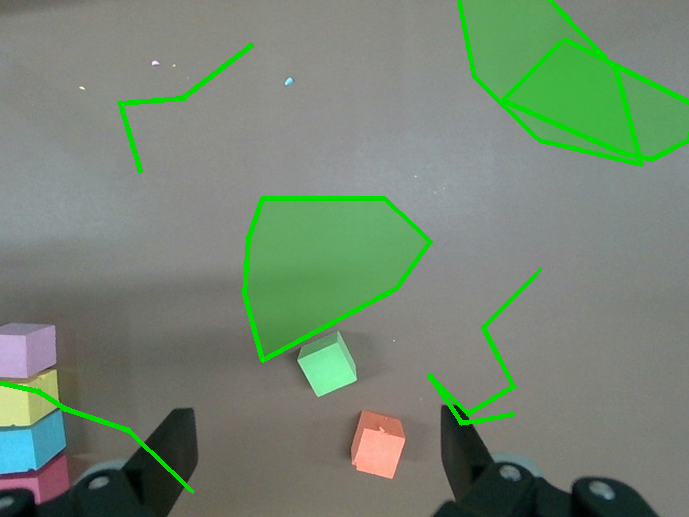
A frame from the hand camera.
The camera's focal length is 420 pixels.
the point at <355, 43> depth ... 57.9 centimeters.
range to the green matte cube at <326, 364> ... 55.8 centimeters.
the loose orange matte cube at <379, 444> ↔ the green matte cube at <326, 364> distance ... 13.4 centimeters.
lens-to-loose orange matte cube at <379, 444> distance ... 56.9 centimeters.
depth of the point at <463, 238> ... 60.5 centimeters.
